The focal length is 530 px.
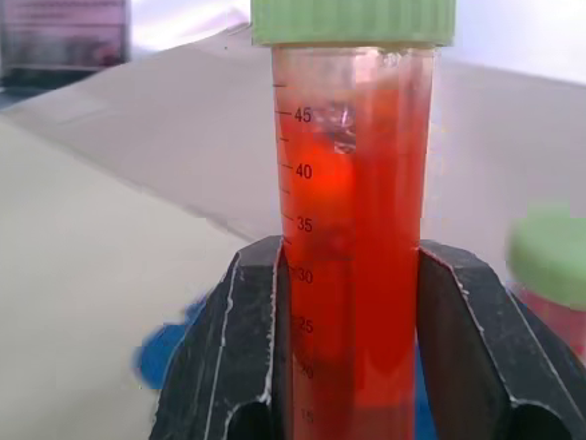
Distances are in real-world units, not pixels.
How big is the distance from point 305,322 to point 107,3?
3.151 ft

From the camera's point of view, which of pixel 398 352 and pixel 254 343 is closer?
pixel 254 343

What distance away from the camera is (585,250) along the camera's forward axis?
0.469 feet

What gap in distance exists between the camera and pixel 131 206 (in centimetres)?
39.7

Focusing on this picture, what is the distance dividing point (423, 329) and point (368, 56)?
47mm

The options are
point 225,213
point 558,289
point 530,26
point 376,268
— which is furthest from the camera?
point 530,26

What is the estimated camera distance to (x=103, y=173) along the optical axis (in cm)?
44.5

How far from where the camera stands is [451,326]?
7.6cm

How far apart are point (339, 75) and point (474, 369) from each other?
1.68 inches

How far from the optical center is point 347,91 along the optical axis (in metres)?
0.073

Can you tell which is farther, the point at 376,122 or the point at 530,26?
the point at 530,26

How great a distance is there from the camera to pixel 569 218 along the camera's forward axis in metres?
0.152

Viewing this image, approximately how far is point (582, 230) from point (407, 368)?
0.086 m

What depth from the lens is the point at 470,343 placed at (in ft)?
0.222

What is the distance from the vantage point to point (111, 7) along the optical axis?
905 millimetres

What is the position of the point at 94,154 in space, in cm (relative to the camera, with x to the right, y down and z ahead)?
(-17.8, -5.9, 47.6)

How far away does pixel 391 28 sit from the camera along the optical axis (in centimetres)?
6.9

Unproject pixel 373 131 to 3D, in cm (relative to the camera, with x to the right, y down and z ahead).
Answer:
(1.2, -1.3, 7.5)

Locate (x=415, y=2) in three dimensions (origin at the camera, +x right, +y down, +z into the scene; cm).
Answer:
(1.6, -2.9, 6.9)

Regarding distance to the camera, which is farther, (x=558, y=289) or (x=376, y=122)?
(x=558, y=289)

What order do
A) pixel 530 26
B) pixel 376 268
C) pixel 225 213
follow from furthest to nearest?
pixel 530 26
pixel 225 213
pixel 376 268
